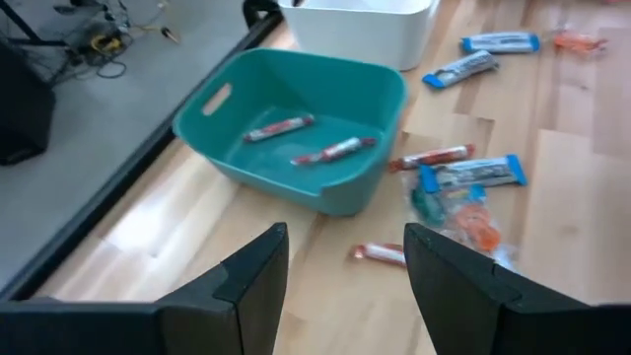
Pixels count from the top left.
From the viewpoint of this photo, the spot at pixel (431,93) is 38 cm away.
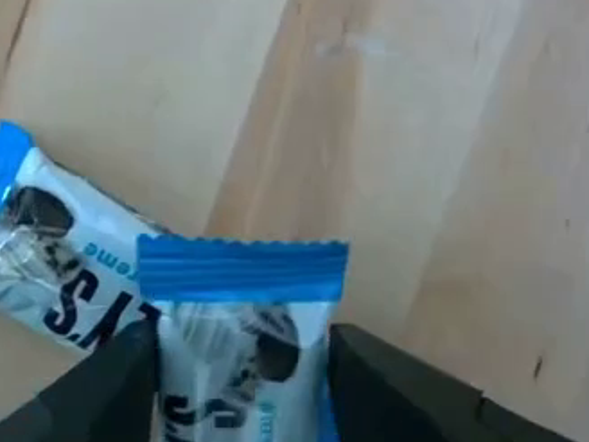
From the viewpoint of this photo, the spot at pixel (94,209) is 10 cm away.
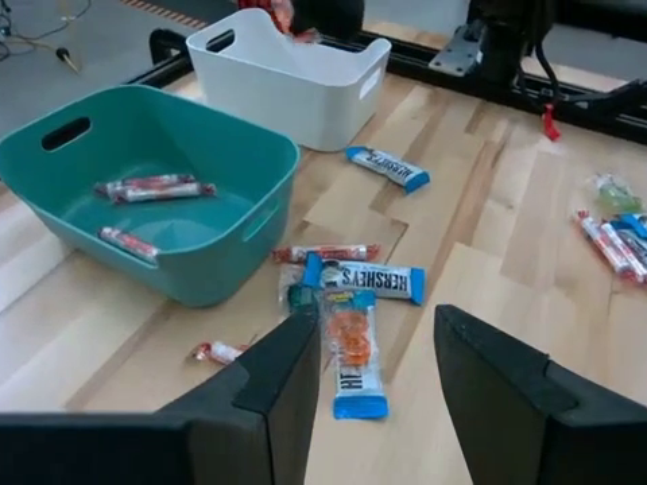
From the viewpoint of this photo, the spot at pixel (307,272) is 34 cm away.
